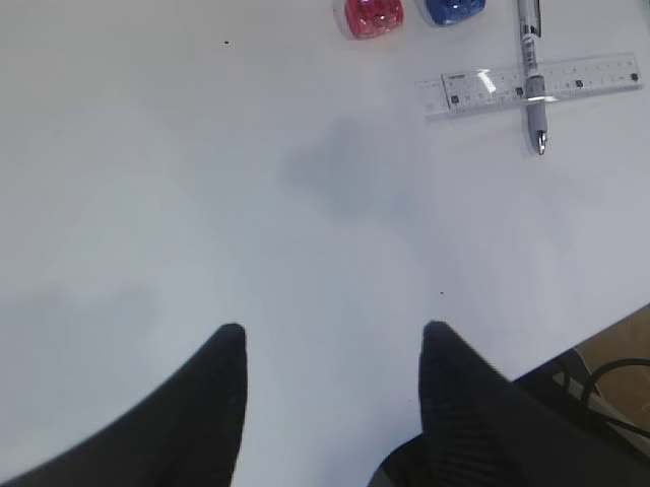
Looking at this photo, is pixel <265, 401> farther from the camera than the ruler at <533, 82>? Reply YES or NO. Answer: NO
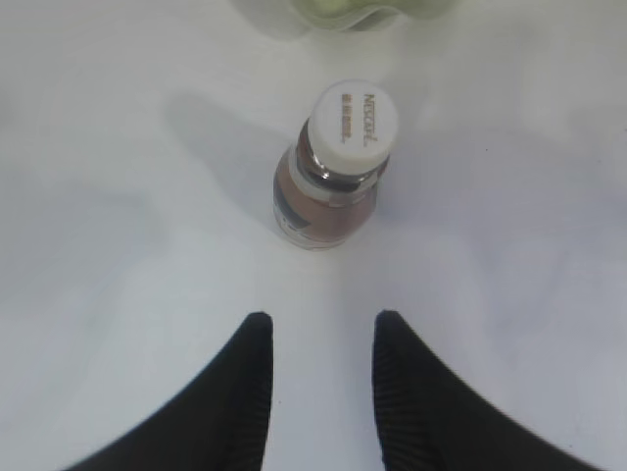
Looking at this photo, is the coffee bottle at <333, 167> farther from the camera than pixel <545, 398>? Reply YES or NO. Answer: NO
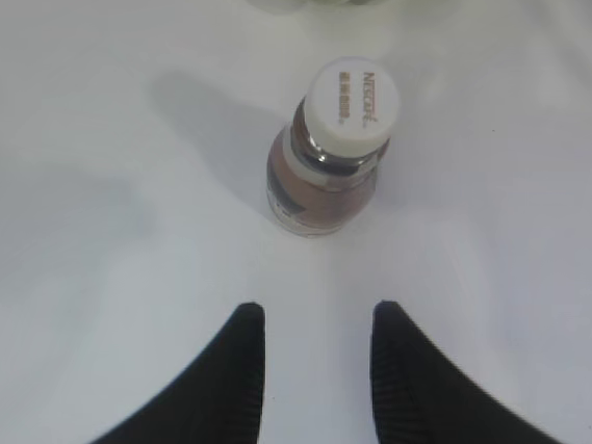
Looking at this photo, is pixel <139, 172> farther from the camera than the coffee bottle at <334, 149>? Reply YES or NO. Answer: YES
